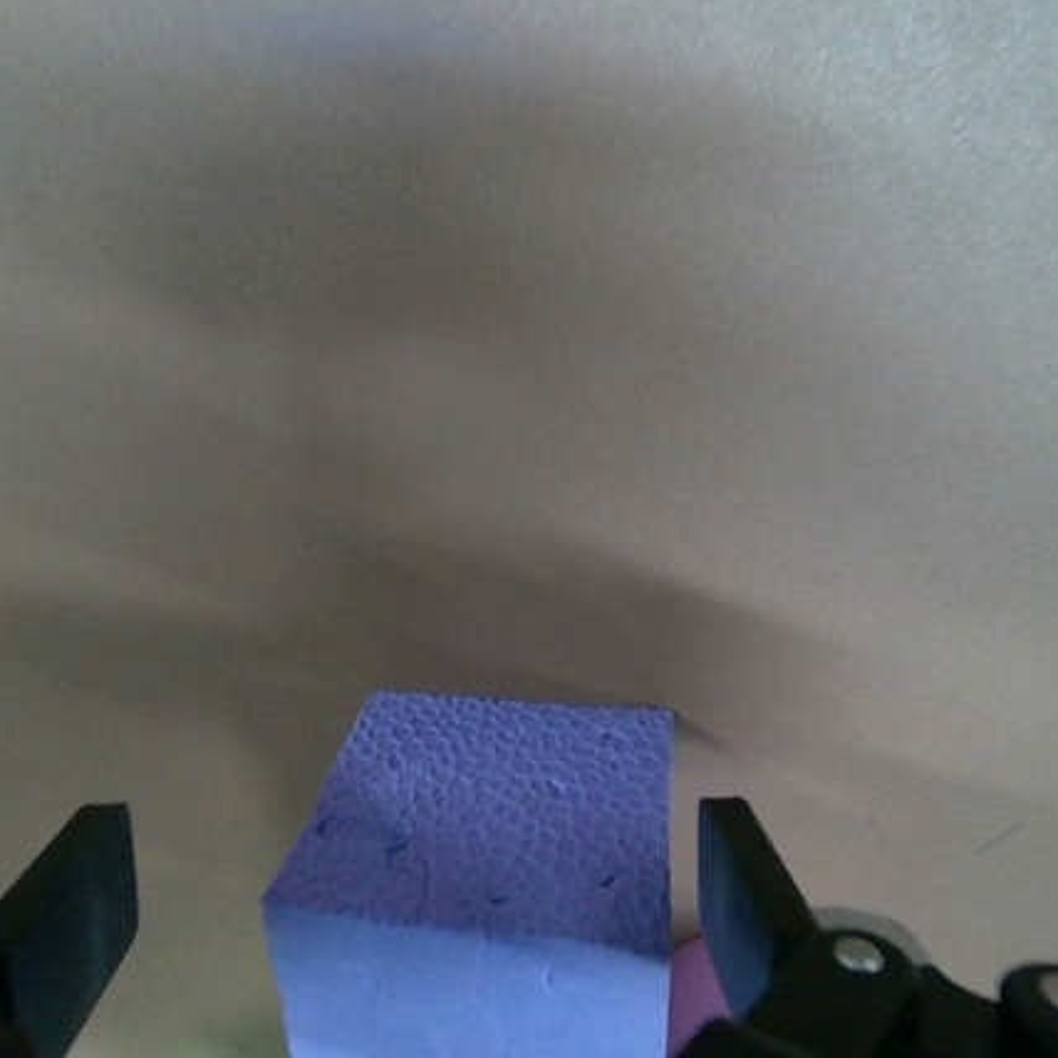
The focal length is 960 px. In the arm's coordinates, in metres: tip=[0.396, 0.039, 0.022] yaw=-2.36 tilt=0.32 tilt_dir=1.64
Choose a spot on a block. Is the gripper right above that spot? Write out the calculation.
Block: at (467, 903)
Spot straight below the gripper: (418, 816)
Gap right in the picture ≈ 0.014 m
Gap up in the picture ≈ 0.007 m, after correcting for the viewing angle (in raw pixels, the point is below the landing spot)
Picture right, in the arm's axes = (cos(yaw), sin(yaw)) = (cos(-2.36), sin(-2.36)) = (-0.710, -0.704)
Picture up, in the arm's axes = (-sin(yaw), cos(yaw)) = (0.704, -0.710)
Move = gap right · picture right + gap up · picture up = 0.014 · (-0.710, -0.704) + 0.007 · (0.704, -0.710) = (-0.005, -0.015) m
New position = tip + move = (0.396, 0.039) + (-0.005, -0.015) = (0.391, 0.024) m
Distance to move = √((-0.005)² + (-0.015)²) = 0.016 m
Lined up (within 0.02 m)? 0.016 < 0.02, so yes
